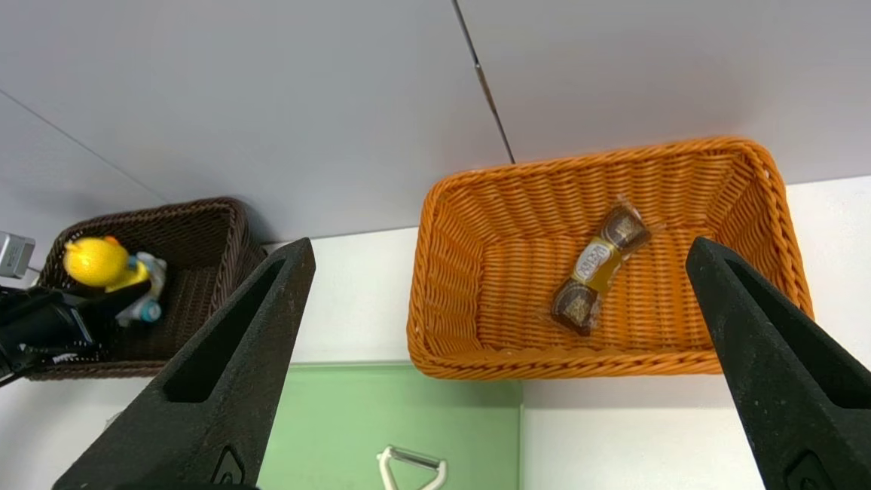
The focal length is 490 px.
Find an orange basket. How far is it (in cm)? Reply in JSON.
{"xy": [511, 215], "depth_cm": 48.9}
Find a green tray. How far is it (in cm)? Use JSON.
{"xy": [353, 408], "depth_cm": 49.4}
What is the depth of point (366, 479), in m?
0.458
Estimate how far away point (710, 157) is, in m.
0.402
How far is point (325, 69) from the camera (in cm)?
37.5
